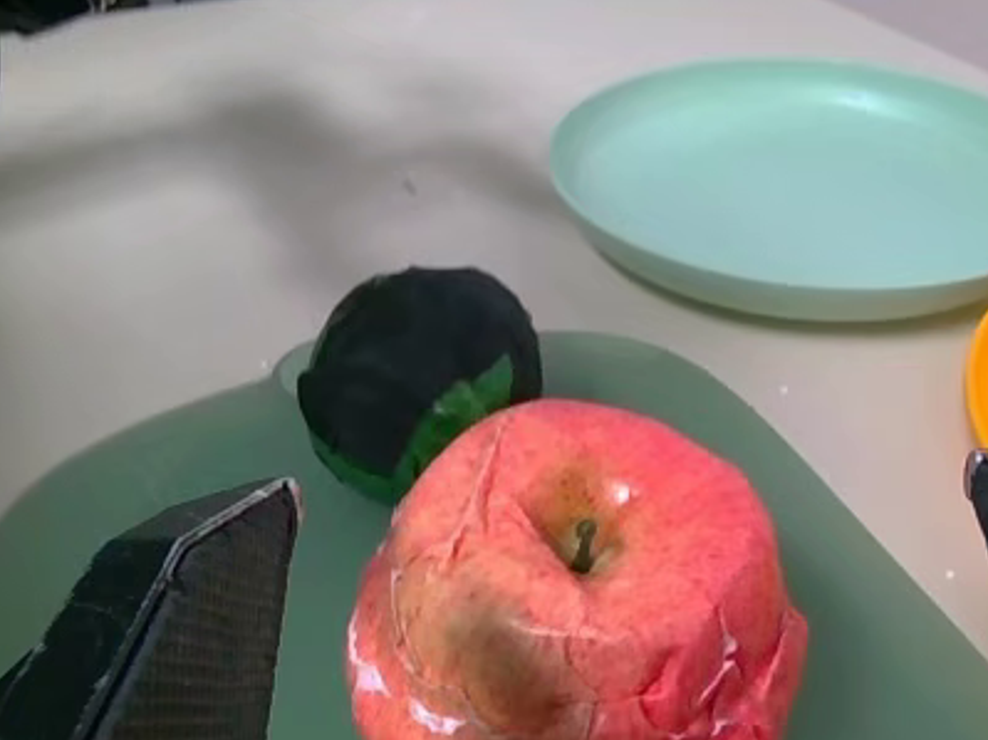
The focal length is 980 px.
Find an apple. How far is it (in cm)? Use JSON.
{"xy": [575, 637], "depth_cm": 14.2}
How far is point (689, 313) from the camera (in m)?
0.32
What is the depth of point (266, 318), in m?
0.32
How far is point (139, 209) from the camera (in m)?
0.39
